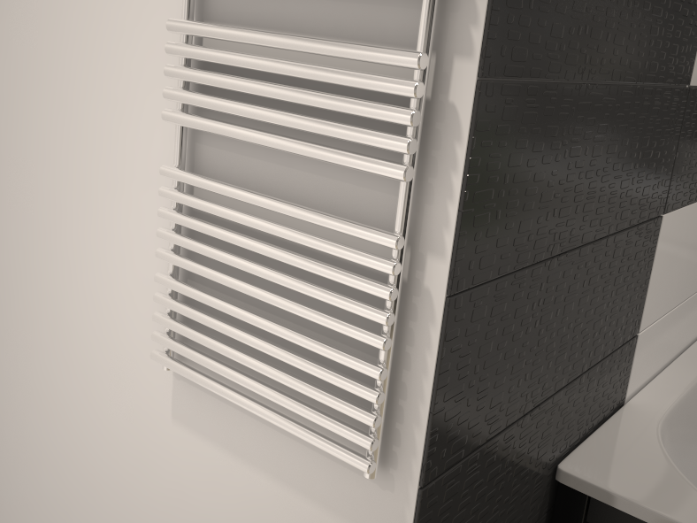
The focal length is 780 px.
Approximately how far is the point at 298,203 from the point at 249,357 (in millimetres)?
249

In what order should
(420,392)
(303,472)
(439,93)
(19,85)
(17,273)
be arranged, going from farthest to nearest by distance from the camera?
(17,273) → (19,85) → (303,472) → (420,392) → (439,93)

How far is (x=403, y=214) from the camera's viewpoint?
998 millimetres

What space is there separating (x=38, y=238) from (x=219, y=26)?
0.72 meters

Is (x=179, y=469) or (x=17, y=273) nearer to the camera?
(x=179, y=469)

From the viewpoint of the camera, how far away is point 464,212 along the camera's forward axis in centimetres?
99

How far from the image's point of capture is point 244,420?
1.30 meters

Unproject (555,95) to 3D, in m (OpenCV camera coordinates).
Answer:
(0.30, -0.24, 1.10)

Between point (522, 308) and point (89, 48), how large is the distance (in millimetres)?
886

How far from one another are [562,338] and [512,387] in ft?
0.60

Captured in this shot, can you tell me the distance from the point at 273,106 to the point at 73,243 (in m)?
0.61

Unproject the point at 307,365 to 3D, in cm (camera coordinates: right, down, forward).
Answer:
(-6, 15, 112)

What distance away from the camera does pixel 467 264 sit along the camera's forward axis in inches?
40.4

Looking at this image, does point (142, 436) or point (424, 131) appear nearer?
point (424, 131)

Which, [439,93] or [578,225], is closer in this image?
[439,93]

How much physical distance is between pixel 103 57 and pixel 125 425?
68 centimetres

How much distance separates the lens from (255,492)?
1315 mm

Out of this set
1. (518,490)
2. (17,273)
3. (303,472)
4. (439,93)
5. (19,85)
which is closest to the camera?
(439,93)

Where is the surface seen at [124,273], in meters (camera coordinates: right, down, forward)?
(-0.41, 0.02, 1.45)

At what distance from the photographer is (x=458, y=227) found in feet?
3.24

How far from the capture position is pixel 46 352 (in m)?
1.66

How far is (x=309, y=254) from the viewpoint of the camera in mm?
1153

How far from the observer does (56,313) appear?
162 centimetres
